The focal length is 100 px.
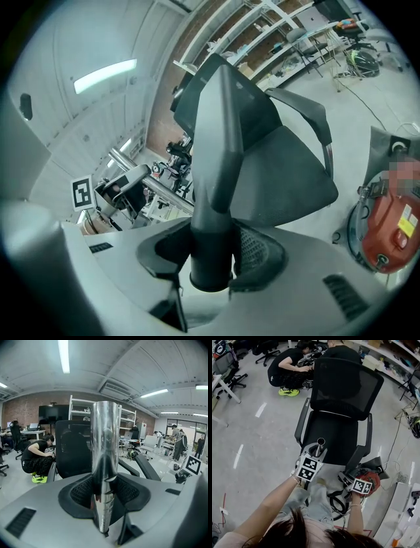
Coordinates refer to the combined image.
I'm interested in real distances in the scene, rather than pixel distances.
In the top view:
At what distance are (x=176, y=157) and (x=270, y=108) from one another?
13.910 feet

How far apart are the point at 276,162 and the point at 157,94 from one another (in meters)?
4.171

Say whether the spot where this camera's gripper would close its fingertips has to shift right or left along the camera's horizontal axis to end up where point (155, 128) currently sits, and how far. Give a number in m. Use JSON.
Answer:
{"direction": "left", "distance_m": 2.591}

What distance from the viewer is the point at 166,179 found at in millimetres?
2457

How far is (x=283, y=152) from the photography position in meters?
0.390

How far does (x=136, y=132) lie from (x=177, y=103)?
260.4 centimetres

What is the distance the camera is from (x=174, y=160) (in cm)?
416.3

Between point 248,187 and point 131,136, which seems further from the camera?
point 131,136

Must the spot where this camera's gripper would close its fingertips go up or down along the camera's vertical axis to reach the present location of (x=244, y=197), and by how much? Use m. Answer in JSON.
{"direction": "down", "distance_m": 0.083}

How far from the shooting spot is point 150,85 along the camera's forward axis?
246.5cm

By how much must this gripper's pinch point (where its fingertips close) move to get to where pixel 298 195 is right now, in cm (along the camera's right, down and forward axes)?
(30.2, 3.6, 16.2)

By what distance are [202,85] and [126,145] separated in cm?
422.7

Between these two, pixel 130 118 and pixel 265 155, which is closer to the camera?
pixel 265 155

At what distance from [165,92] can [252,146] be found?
12.098 feet

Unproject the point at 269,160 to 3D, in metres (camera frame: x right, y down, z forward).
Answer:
(0.284, -0.050, 0.446)

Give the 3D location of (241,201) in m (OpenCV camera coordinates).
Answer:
(0.151, 0.156, 0.471)

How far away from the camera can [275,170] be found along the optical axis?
0.390 meters

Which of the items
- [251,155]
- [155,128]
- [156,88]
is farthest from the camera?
[155,128]

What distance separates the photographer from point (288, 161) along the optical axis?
353 mm

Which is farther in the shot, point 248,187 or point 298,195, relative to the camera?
point 248,187

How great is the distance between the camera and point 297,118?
1.004 meters

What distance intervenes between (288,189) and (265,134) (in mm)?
358

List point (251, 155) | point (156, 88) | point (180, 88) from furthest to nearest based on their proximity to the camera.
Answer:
point (156, 88) > point (180, 88) > point (251, 155)

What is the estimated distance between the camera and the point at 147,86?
250.4 centimetres

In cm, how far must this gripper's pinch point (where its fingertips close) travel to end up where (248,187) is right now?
42.0

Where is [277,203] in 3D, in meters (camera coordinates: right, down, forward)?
(0.246, 0.127, 0.322)

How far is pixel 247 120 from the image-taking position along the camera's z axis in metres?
0.477
